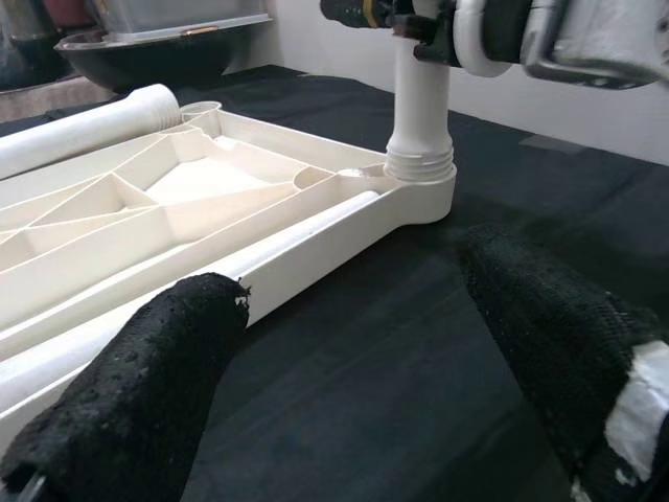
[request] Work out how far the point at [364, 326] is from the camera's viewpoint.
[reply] 21.7 centimeters.
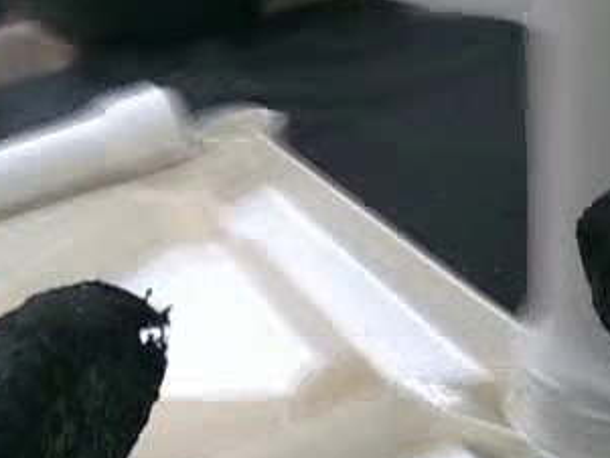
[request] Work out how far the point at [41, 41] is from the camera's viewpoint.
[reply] 95.0 centimeters.
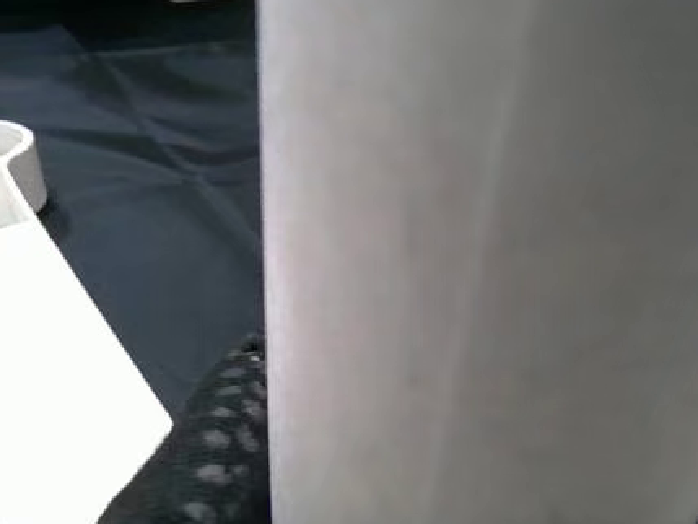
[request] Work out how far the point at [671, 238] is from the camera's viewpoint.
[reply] 4.2 centimeters.
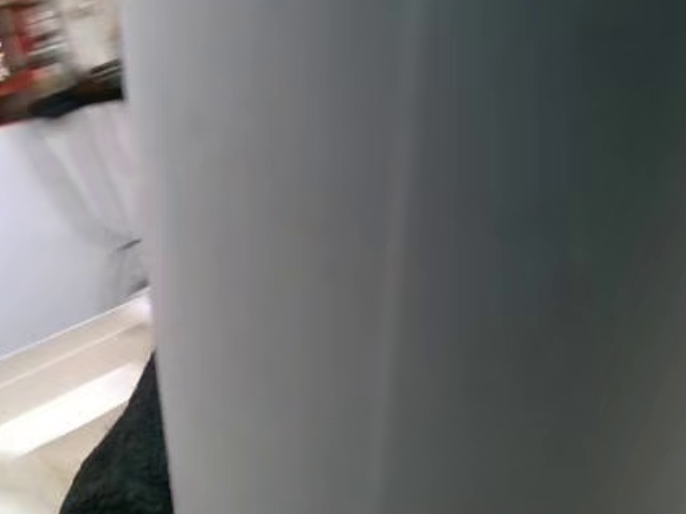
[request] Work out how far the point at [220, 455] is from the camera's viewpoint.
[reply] 6.0 centimeters.
